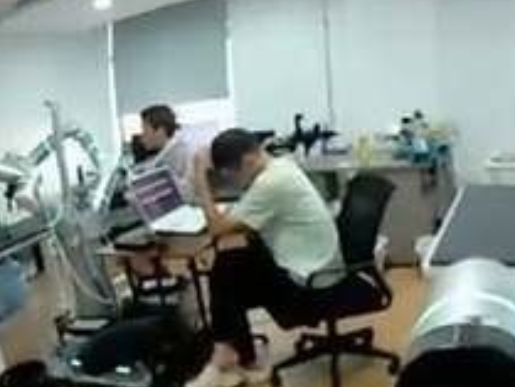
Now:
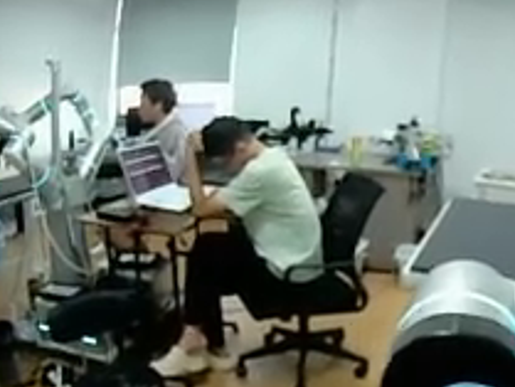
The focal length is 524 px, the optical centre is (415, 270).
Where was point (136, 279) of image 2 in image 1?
[161, 304]
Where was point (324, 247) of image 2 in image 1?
[343, 250]
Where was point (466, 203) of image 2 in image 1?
[479, 189]
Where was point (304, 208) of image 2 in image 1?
[318, 214]
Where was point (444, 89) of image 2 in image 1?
[443, 78]
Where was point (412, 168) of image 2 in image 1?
[421, 160]
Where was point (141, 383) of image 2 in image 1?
out of view
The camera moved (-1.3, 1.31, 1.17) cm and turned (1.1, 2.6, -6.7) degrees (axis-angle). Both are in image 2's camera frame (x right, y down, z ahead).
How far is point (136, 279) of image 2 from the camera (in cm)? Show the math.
Same point in image 1: (161, 304)
Lens distortion: too large to triangulate
Depth by eye ≈ 238.1 cm
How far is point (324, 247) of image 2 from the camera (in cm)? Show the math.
Same point in image 1: (343, 250)
Lens distortion: small
Corrected for the turn = (343, 250) rotated by (-1.1, -2.6, 6.7) degrees = (321, 250)
Shift in x = 321 - 324 = -3 px, too small to triangulate
Depth by eye ≈ 223.7 cm
